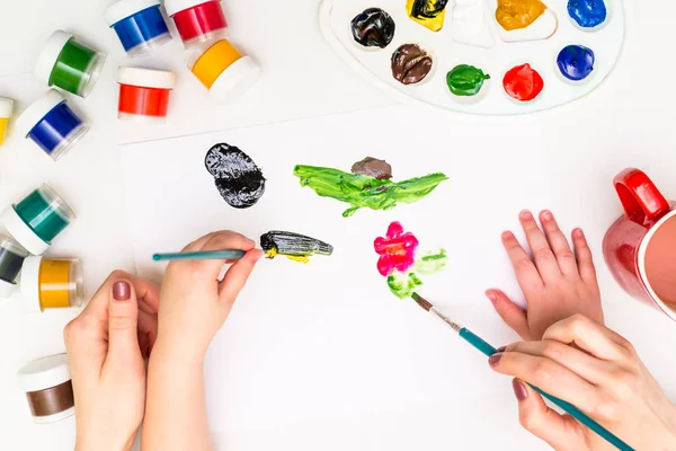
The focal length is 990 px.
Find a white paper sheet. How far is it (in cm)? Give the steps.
Location: (341, 291)
Endpoints: (142, 274), (548, 200)
Span in pixels = sqrt((548 - 142)^2 + (274 - 200)^2) = 413 px
Physical span: about 31.4 cm
Depth = focal length * physical span / span in pixels = 990 * 31.4 / 413 = 75.3 cm
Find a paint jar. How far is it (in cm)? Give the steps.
Location: (224, 71)
Endpoints: (190, 59), (254, 82)
Span in pixels = sqrt((254 - 190)^2 + (82 - 59)^2) = 68 px
Physical span: about 5.0 cm
Depth = focal length * physical span / span in pixels = 990 * 5.0 / 68 = 72.8 cm
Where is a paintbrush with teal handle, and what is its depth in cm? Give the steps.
Location: (201, 256)
Endpoints: (152, 257), (245, 253)
Span in pixels = sqrt((245 - 152)^2 + (257 - 253)^2) = 93 px
Physical span: about 6.4 cm
Depth = focal length * physical span / span in pixels = 990 * 6.4 / 93 = 68.1 cm
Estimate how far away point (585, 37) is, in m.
0.750
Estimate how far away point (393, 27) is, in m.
0.754
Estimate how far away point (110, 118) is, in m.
0.761
